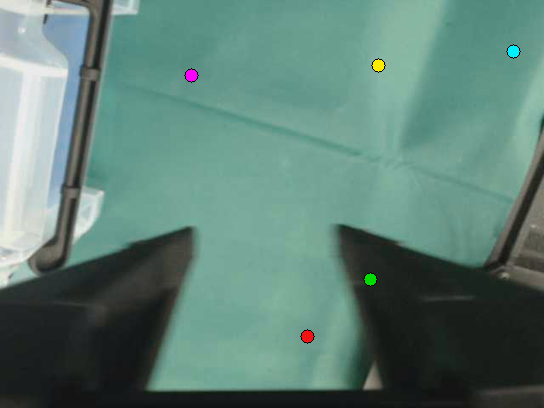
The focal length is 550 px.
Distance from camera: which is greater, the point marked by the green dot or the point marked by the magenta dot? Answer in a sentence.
Of the point marked by the green dot and the point marked by the magenta dot, the one with the larger depth is the point marked by the magenta dot.

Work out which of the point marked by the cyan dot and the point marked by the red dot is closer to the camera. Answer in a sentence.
Of the point marked by the cyan dot and the point marked by the red dot, nearest the camera position is the point marked by the cyan dot.

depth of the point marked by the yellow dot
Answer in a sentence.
From the viewpoint of this photo, the point marked by the yellow dot is 35.7 cm away.

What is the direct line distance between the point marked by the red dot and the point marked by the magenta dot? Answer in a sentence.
The 3D distance between the point marked by the red dot and the point marked by the magenta dot comes to 20.6 cm.

